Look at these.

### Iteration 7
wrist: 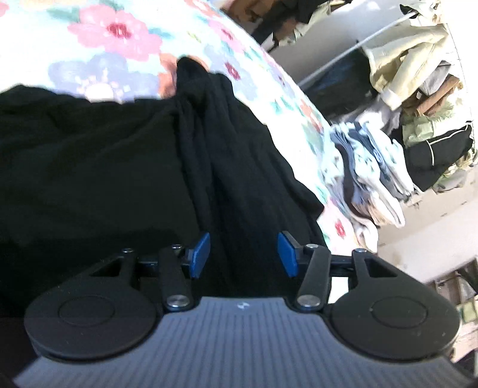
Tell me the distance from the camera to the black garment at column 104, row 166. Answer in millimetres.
150 millimeters.
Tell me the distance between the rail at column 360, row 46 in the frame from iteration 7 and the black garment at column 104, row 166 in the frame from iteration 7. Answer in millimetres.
1349 millimeters.

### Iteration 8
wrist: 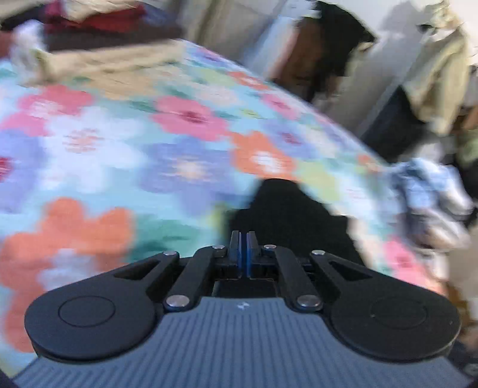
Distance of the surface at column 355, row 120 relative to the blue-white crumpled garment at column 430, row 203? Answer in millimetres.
1065 millimeters.
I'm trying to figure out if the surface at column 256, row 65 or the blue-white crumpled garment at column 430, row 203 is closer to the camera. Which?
The blue-white crumpled garment at column 430, row 203.
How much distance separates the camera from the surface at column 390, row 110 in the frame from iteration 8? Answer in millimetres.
1024 millimeters.
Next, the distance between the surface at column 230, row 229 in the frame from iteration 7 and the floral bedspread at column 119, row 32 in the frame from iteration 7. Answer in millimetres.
306 millimeters.
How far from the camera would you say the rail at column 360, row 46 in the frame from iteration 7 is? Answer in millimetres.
945 millimeters.
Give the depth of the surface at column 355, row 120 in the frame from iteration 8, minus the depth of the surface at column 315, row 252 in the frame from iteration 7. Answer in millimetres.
1208 millimeters.
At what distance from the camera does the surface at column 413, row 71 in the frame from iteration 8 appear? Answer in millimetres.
843 millimeters.
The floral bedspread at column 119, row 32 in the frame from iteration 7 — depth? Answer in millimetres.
223 millimeters.
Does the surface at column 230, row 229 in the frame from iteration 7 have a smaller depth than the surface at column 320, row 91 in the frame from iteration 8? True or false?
True.
